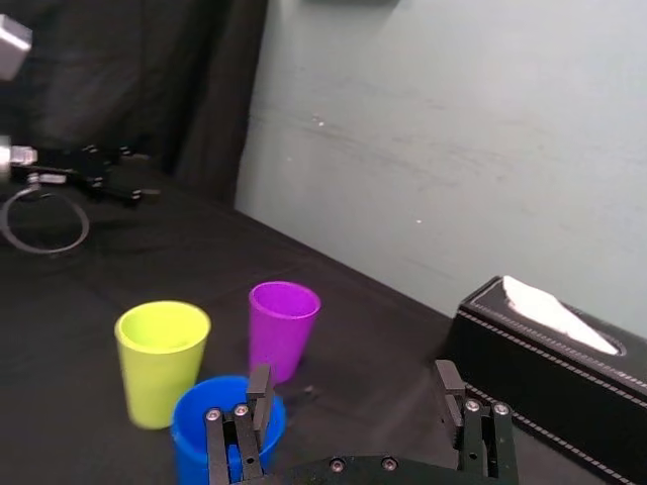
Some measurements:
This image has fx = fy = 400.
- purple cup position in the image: (281, 324)
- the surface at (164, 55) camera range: 863 millimeters.
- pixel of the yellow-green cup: (163, 355)
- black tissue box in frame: True.
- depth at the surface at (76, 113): 818 millimeters.
